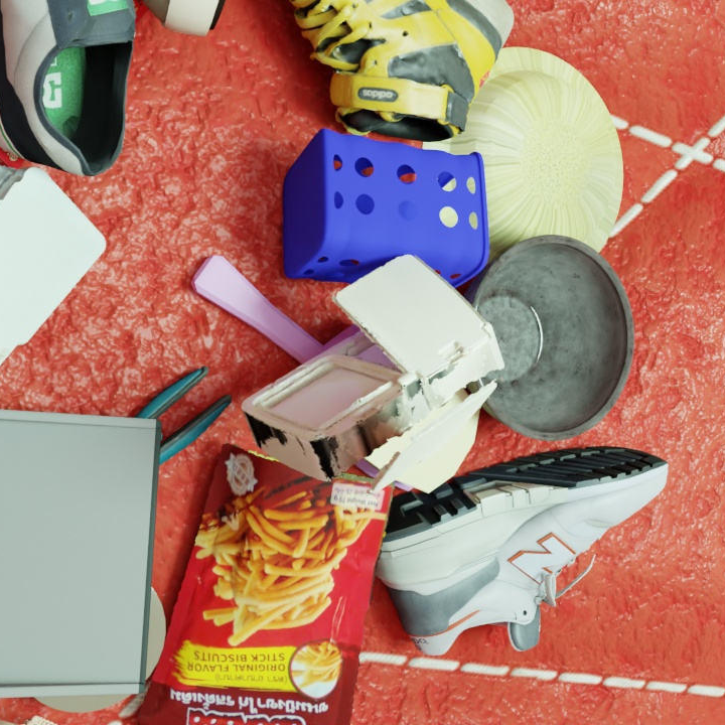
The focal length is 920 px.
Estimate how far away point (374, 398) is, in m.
0.480
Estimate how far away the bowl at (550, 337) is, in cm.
67.9
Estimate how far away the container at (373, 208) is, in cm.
61.5
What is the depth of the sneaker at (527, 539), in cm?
68.3
